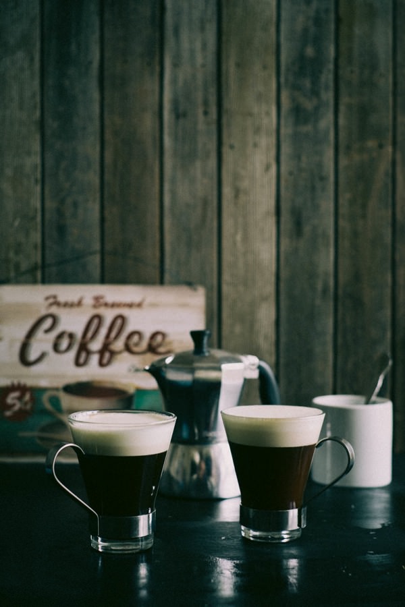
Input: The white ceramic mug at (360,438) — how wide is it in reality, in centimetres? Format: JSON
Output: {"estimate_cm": 8.3}
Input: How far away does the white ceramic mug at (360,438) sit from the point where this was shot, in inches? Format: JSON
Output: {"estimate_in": 40.4}
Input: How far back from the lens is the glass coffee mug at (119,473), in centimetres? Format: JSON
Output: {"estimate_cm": 82.6}
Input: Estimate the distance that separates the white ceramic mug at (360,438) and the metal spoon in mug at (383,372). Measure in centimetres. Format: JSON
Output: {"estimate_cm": 9.0}
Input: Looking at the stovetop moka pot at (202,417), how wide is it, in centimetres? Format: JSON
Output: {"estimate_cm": 11.5}
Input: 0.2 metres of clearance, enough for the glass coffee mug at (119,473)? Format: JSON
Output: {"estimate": true}
